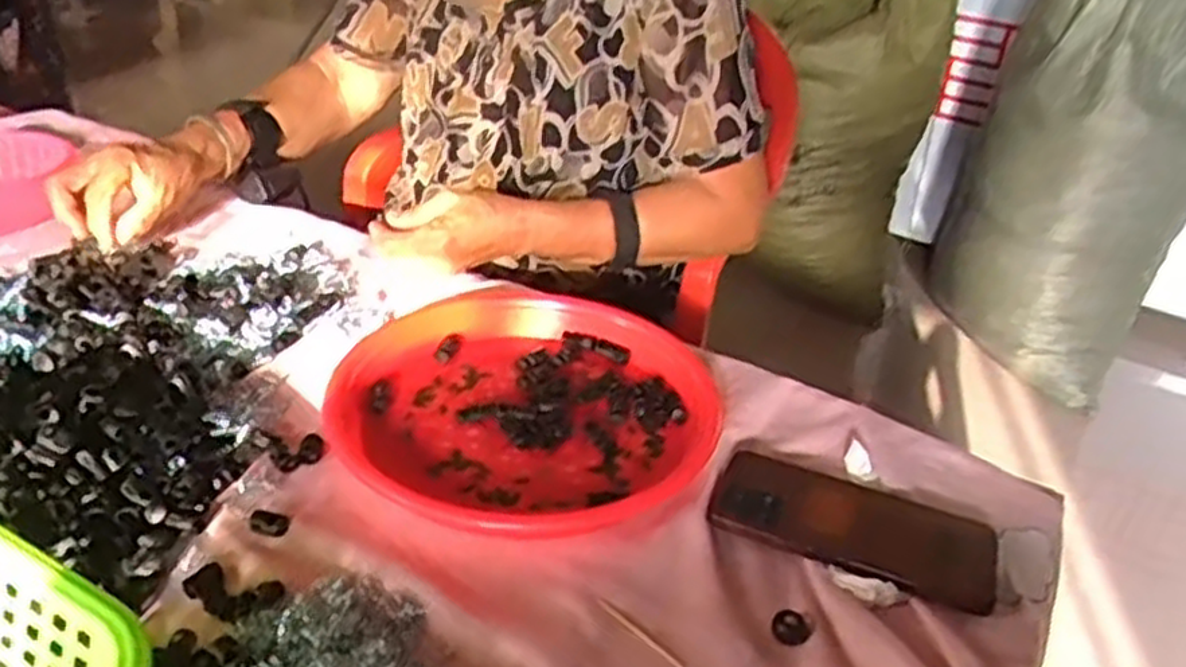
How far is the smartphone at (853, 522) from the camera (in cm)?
55.2
